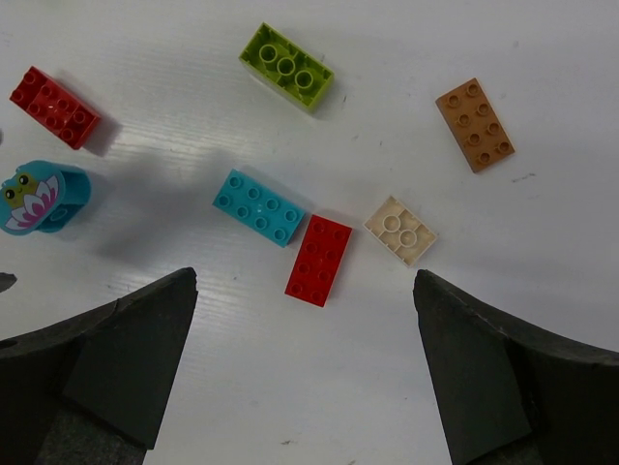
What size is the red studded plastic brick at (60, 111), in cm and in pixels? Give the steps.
True size ≈ 6.5 cm
Opposite edges: (21, 82), (89, 133)
Size in the image = sqrt((89 - 21)^2 + (133 - 82)^2) = 85 px
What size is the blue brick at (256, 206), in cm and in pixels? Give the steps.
True size ≈ 6.3 cm
Opposite edges: (223, 186), (295, 230)
Size in the image = sqrt((295 - 223)^2 + (230 - 186)^2) = 84 px
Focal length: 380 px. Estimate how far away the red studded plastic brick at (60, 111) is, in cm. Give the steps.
Depth = focal length * true size / size in the image = 380 * 6.5 / 85 = 29.1 cm
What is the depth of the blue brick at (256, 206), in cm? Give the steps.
Depth = focal length * true size / size in the image = 380 * 6.3 / 84 = 28.5 cm
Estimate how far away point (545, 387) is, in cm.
6.2
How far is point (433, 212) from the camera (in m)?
0.295
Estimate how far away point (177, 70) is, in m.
0.297
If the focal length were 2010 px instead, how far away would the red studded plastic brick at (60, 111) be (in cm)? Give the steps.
Depth = focal length * true size / size in the image = 2010 * 6.5 / 85 = 153.7 cm
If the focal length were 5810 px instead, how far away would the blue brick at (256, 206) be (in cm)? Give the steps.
Depth = focal length * true size / size in the image = 5810 * 6.3 / 84 = 435.8 cm
